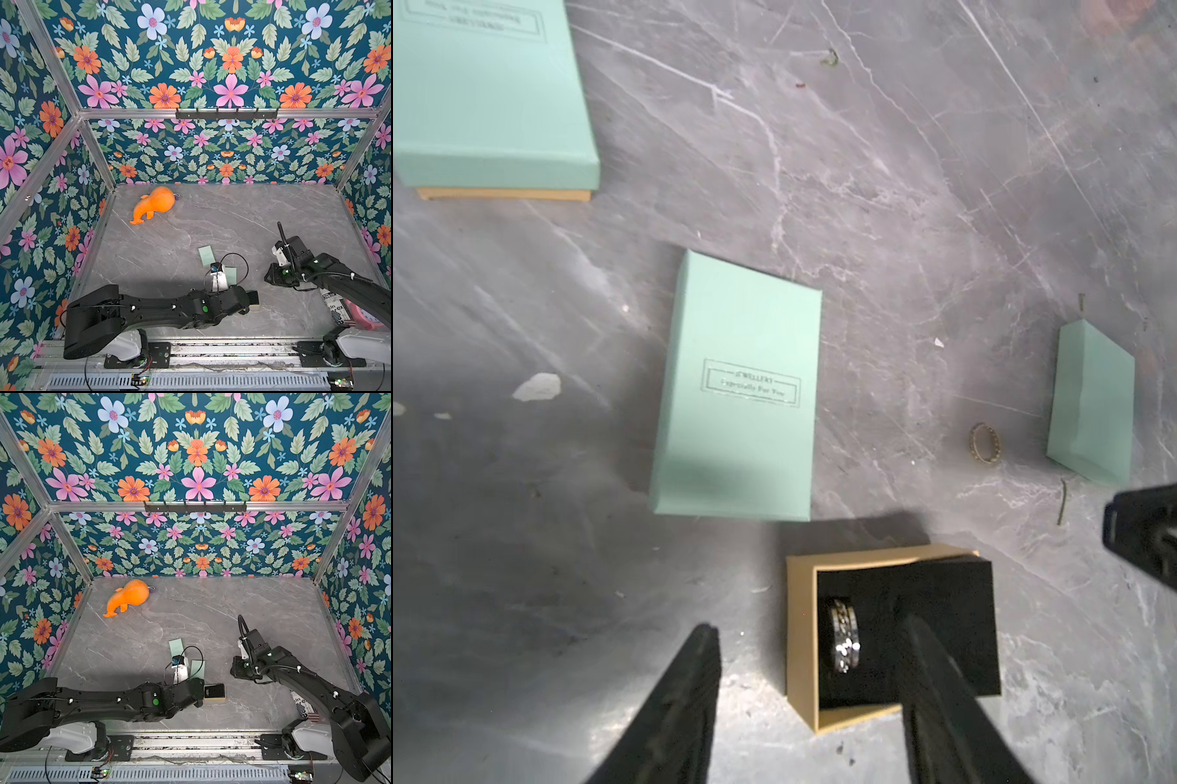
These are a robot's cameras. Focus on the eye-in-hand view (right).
length of the mint lid seen at (1091, 407) (inches) = 3
distance from camera to the mint lid seen at (1091, 407) (inches) = 10
estimated 3D distance, the mint lid seen at (1091, 407) to the open tan box seen at (800, 678) (inches) = 8
